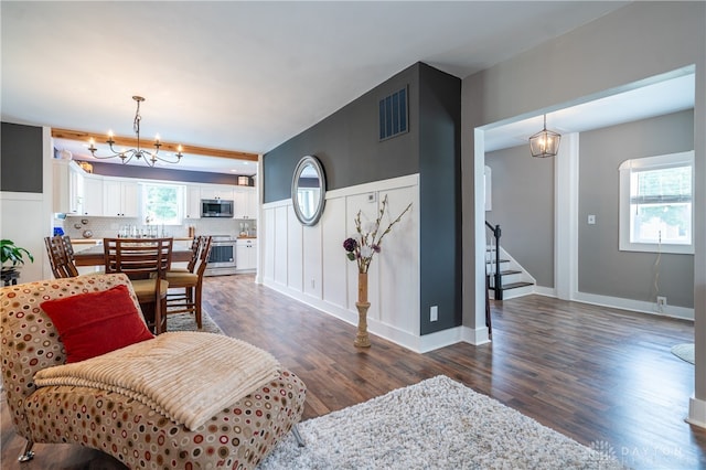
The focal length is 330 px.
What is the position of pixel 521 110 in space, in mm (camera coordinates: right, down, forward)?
(1424, -1050, 2766)

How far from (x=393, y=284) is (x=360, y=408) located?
1428 millimetres

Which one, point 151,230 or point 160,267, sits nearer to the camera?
point 160,267

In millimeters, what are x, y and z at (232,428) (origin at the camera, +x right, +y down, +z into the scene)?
(-441, 707, 1193)

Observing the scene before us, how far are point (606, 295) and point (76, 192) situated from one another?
341 inches

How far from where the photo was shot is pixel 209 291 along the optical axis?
5637mm

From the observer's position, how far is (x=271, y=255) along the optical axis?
597 centimetres

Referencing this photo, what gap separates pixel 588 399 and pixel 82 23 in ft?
14.0

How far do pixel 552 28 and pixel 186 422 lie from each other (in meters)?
3.26

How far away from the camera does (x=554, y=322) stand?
3738 mm

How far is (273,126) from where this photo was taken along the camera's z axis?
4.67 metres

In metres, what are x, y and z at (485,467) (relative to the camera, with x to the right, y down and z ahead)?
(0.59, 1.03, 1.46)

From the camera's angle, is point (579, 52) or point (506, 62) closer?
point (579, 52)

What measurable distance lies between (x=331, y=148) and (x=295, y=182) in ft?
3.51

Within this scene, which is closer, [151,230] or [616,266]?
[616,266]

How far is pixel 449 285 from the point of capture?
313cm

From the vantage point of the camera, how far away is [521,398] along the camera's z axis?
2.07m

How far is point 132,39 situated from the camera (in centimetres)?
251

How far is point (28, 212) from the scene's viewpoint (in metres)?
4.52

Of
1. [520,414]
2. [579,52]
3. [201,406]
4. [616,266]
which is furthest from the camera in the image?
[616,266]

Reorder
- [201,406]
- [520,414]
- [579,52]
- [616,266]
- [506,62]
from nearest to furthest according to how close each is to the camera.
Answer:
[201,406], [520,414], [579,52], [506,62], [616,266]

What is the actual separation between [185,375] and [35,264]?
4.95 metres

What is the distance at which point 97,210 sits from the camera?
6750 mm
